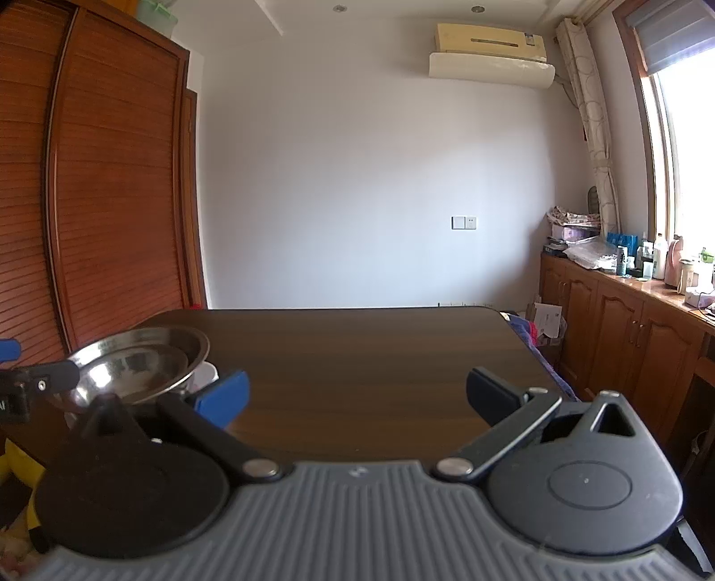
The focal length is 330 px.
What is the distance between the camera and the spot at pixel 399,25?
It's 5.5 ft away.
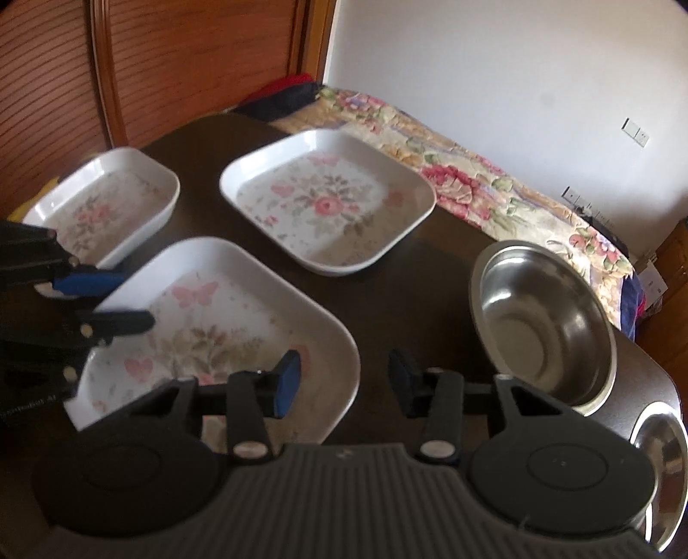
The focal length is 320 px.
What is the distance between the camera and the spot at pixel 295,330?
It's 0.6 ft away.
